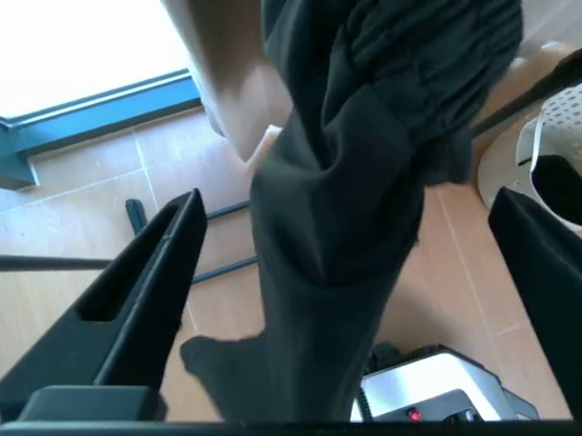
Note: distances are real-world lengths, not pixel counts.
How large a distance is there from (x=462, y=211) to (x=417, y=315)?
1.157 ft

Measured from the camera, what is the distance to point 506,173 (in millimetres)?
1002

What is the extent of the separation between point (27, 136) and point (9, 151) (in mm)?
62

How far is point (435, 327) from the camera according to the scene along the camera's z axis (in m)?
1.15

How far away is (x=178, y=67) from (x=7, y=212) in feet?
2.06

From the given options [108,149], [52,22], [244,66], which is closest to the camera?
[244,66]

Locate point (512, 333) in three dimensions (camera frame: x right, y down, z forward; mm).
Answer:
(673, 352, 1139)

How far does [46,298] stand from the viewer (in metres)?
1.14

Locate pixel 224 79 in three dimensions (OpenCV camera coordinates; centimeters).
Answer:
(-10.8, -23.2, 66.5)

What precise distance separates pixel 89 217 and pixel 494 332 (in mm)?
1234

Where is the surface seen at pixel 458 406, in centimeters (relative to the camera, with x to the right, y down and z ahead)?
(39.3, 44.1, 88.5)

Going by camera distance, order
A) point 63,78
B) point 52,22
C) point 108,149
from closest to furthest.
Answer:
1. point 52,22
2. point 63,78
3. point 108,149

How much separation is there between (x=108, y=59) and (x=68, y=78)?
11.7 centimetres

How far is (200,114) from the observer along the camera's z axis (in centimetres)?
119.7

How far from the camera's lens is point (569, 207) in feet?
3.20

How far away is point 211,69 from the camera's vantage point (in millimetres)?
607

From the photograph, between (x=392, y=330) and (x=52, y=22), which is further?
(x=392, y=330)

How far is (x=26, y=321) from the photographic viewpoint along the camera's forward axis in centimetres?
113.0

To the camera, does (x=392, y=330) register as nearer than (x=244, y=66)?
No

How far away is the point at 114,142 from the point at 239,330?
2.148 ft

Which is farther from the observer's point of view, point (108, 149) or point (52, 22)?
point (108, 149)

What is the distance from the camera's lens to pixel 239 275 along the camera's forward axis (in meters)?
1.15

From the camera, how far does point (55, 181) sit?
1.17 m
